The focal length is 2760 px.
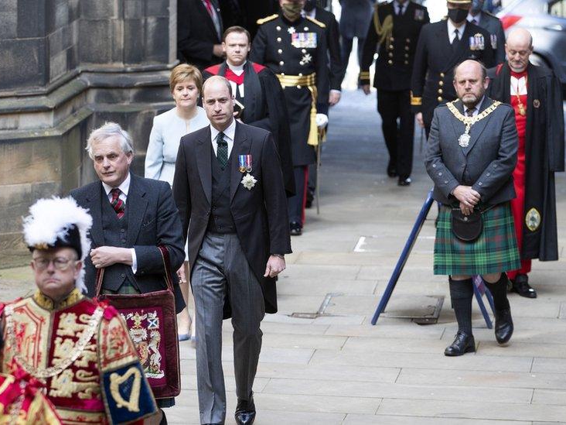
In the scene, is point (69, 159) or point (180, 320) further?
point (69, 159)

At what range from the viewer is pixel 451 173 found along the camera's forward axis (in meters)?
17.1

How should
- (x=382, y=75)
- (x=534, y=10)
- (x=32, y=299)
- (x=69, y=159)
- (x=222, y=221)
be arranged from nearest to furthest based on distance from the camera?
(x=32, y=299) < (x=222, y=221) < (x=69, y=159) < (x=382, y=75) < (x=534, y=10)

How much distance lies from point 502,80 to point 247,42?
6.08 ft

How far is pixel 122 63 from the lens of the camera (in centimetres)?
2431

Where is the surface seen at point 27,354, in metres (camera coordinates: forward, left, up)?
(9.36, 0.87, -0.48)

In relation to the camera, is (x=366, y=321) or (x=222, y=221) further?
(x=366, y=321)

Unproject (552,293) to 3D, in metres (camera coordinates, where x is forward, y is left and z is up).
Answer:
(20.41, -1.99, -0.59)

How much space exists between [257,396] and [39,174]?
22.6 feet

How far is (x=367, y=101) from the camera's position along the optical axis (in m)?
45.6

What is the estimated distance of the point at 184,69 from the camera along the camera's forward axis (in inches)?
662

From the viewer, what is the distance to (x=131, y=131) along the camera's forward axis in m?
24.2

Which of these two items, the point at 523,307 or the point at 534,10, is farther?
the point at 534,10

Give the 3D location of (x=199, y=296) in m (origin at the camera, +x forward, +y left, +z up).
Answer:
(14.22, 0.43, -0.43)

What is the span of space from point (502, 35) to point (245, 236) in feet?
35.5

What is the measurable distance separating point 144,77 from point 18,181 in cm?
269

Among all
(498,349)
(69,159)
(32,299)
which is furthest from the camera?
(69,159)

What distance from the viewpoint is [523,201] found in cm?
2013

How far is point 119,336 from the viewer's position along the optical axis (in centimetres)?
932

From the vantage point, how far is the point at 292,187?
19111 millimetres

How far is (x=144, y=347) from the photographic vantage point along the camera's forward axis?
40.4ft

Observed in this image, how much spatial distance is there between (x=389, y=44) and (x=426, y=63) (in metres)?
5.12

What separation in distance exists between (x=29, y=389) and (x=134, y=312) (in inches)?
152
